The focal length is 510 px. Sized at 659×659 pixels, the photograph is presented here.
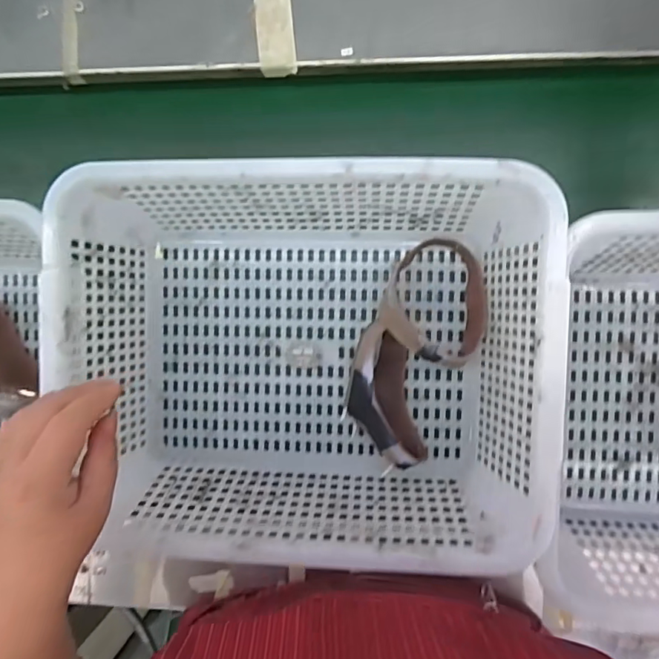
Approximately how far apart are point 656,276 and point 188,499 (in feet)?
1.506

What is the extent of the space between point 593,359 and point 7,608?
480 millimetres

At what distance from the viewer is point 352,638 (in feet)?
0.905

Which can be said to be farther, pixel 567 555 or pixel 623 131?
pixel 623 131

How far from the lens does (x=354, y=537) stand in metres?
0.397

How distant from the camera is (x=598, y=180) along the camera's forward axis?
0.683 metres

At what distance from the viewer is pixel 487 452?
44.5cm

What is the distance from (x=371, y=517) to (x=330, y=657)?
0.163 meters

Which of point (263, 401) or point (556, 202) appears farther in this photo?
point (263, 401)

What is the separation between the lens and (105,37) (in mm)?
451

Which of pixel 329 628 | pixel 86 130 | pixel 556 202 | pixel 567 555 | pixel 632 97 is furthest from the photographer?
pixel 632 97

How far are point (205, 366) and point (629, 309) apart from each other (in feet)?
1.302

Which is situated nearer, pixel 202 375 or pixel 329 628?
pixel 329 628

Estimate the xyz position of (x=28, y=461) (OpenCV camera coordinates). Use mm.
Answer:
(-165, 72, 277)

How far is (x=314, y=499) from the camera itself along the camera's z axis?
44.3 cm

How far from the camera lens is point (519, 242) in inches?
15.52

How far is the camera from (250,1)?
17.47 inches

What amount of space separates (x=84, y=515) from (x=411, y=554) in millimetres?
228

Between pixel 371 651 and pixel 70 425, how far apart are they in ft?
0.683

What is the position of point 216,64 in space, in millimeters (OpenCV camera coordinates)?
(-100, -233, 446)

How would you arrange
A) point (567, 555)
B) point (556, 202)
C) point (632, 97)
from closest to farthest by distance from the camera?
point (556, 202) → point (567, 555) → point (632, 97)

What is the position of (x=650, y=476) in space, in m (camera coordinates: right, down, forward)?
(0.295, 0.135, 0.466)

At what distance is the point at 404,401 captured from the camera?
468 millimetres
